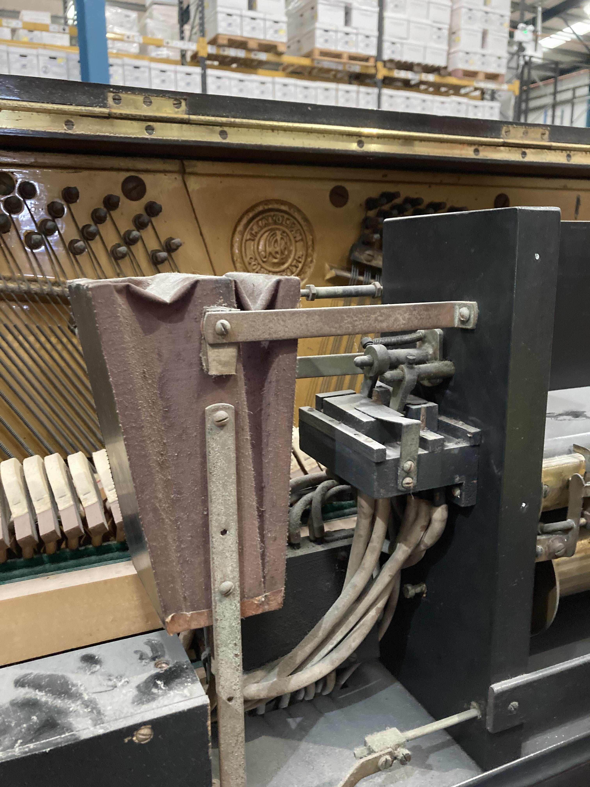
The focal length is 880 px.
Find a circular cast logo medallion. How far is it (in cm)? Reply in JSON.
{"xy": [274, 240], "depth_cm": 97.8}
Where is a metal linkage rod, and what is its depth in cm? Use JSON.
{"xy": [342, 291], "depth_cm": 55.5}
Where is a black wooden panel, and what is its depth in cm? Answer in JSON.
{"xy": [511, 452], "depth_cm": 49.2}
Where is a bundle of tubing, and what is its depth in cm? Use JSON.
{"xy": [352, 602], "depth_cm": 52.4}
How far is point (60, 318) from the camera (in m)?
0.886
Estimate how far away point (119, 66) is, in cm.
127.2
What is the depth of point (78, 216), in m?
0.874
